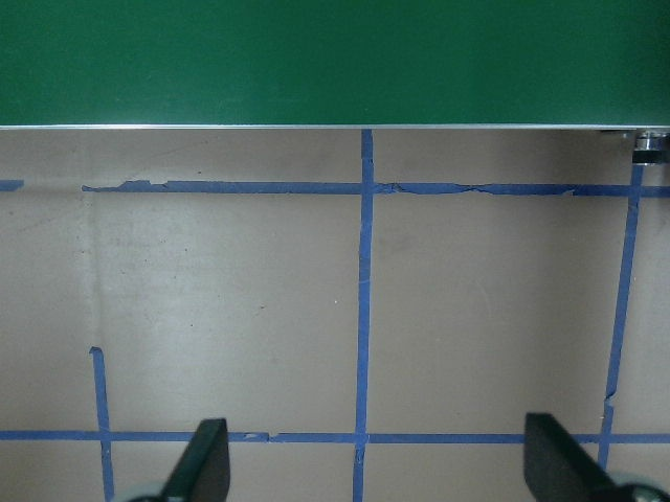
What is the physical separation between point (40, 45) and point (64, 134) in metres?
0.091

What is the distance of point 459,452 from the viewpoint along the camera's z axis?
469 mm

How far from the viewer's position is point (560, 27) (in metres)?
0.339

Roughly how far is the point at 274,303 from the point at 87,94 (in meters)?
0.223

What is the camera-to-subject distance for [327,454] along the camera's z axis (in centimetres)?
46.8

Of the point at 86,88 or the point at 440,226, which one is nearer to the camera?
the point at 86,88

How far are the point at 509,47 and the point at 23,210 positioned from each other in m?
0.422

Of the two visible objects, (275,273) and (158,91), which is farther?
(275,273)

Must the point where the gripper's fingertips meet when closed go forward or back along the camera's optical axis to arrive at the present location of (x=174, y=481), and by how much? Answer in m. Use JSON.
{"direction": "back", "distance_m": 0.049}

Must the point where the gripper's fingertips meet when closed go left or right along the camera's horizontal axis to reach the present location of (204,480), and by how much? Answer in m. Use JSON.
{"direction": "left", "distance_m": 0.045}

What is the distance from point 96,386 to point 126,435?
0.183 feet

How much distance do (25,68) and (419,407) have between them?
0.426 metres

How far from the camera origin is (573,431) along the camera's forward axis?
1.530ft

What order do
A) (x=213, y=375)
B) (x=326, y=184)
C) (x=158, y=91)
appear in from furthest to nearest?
(x=213, y=375)
(x=326, y=184)
(x=158, y=91)

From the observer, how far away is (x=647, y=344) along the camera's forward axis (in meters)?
0.452

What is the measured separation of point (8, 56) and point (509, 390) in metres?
0.493

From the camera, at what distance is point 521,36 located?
340mm

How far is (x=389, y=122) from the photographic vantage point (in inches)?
13.58

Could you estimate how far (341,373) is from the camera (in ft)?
1.491

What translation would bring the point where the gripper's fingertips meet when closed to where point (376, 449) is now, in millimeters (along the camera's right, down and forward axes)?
(23, 135, 308)

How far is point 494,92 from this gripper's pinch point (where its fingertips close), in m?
0.269

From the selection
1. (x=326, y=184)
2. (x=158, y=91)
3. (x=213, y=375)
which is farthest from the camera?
(x=213, y=375)

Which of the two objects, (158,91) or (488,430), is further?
(488,430)

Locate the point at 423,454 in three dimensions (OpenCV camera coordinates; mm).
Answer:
(80, 201, 469)

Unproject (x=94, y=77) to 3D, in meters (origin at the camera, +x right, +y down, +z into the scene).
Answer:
(-0.175, -0.121, 0.343)

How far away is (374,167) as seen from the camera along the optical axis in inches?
16.61

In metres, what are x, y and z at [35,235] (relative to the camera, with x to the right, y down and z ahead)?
(-0.273, -0.011, 0.430)
